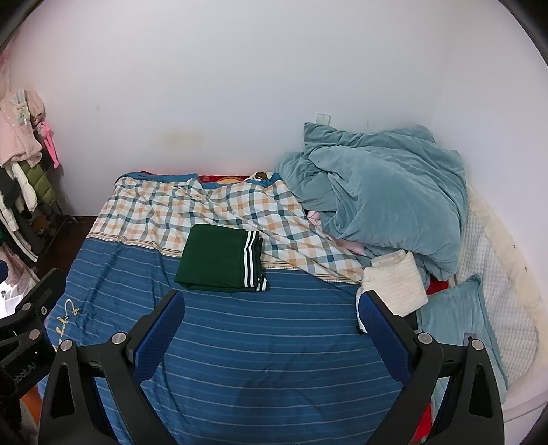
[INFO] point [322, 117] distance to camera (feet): 5
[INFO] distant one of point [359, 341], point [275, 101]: point [275, 101]
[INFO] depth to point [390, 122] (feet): 5
